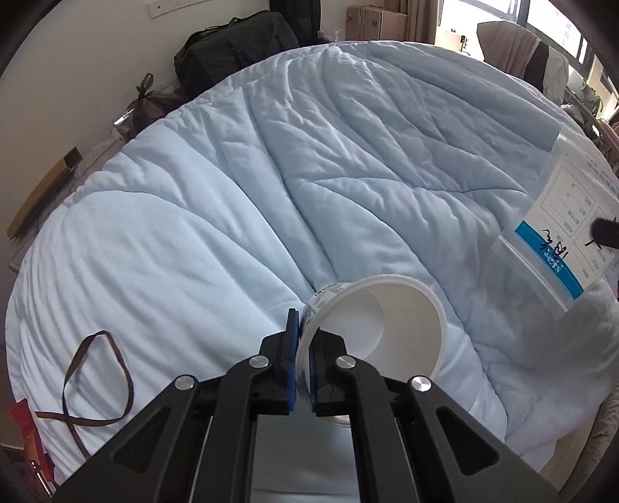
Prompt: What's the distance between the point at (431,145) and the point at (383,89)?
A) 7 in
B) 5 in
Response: B) 5 in

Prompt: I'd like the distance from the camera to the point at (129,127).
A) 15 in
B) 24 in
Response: B) 24 in

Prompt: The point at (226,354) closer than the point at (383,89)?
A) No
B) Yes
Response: B) Yes

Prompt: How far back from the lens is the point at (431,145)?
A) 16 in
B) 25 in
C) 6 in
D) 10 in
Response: D) 10 in

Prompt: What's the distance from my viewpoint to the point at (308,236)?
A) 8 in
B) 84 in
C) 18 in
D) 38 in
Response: A) 8 in

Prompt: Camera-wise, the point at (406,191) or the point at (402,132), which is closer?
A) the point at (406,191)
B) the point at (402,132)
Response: A) the point at (406,191)

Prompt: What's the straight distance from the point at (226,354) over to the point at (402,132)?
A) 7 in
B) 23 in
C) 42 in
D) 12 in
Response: D) 12 in

